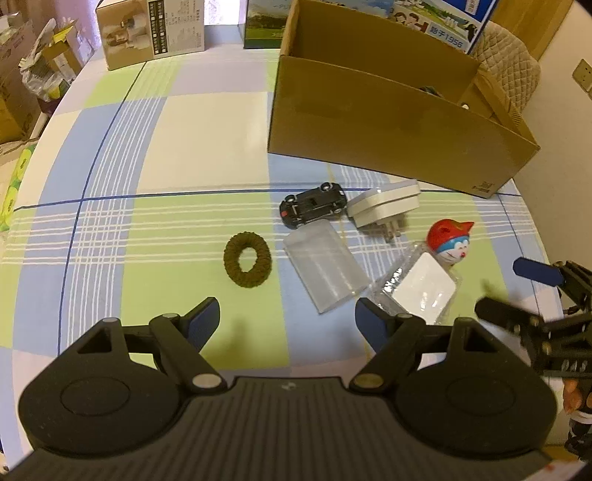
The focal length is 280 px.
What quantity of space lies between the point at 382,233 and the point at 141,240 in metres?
0.25

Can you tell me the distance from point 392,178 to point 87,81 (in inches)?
20.65

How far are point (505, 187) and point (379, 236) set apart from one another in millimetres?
311

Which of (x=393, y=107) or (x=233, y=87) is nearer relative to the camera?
(x=393, y=107)

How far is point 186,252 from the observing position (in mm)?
244

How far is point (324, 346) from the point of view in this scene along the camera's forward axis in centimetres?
22.5

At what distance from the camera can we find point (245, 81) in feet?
1.20

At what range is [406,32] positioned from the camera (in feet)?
1.02

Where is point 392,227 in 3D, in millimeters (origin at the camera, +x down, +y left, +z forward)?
(-8, -106, 267)

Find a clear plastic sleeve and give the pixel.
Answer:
(326, 268)

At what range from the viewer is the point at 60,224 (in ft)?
0.75

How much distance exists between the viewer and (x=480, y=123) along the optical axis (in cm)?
22.0

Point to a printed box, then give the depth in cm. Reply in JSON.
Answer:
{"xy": [151, 31], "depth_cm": 32.0}

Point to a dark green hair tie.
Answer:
[246, 259]

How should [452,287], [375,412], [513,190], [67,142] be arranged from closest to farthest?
[375,412], [452,287], [67,142], [513,190]

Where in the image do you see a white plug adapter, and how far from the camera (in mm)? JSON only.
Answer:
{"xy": [384, 205], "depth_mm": 234}

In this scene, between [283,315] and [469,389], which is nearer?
[469,389]

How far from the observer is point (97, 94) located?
0.32 m

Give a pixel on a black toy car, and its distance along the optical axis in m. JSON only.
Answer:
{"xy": [313, 204], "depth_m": 0.269}

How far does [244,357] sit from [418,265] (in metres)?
0.17

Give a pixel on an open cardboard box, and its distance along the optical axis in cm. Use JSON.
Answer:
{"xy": [389, 122], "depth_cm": 24.6}

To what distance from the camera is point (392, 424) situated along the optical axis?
44 millimetres

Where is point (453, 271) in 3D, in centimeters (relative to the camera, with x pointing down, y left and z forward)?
(4.2, -19.1, 27.7)
